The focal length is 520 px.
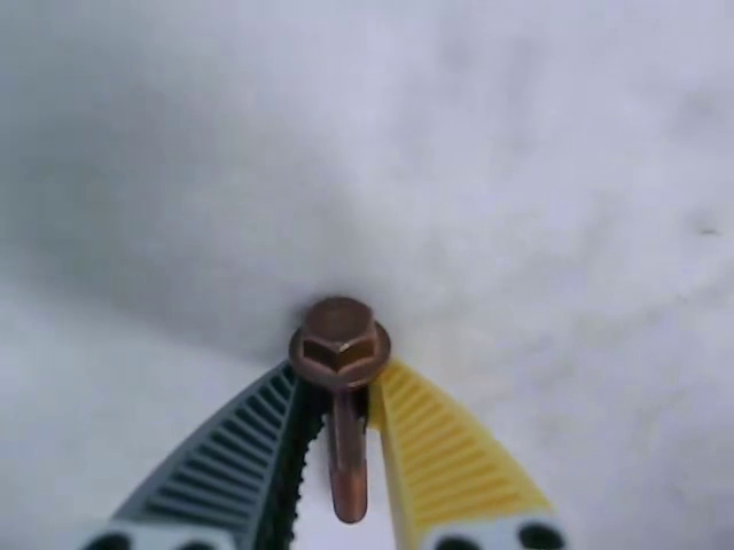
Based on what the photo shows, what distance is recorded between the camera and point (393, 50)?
0.086 meters

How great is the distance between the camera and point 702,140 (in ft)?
0.313

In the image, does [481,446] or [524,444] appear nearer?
[481,446]

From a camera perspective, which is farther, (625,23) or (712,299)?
(712,299)

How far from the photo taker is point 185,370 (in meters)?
0.132

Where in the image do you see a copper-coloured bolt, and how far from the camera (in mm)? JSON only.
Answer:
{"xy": [340, 340], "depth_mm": 106}

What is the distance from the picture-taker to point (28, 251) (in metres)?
0.113

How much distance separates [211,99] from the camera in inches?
3.69

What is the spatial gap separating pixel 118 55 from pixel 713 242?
120mm

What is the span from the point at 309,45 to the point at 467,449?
7.7cm

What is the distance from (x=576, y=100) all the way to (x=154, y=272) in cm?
9.3

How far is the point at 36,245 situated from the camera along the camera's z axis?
0.370ft

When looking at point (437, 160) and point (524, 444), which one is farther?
point (524, 444)

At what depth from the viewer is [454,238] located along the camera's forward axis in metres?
0.108

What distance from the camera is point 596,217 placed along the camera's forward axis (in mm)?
105

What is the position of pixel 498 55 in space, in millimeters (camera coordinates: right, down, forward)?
(22, -38, 88)

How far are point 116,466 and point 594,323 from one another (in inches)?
5.52

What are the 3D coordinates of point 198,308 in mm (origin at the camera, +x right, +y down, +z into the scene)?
(-40, 7, 121)
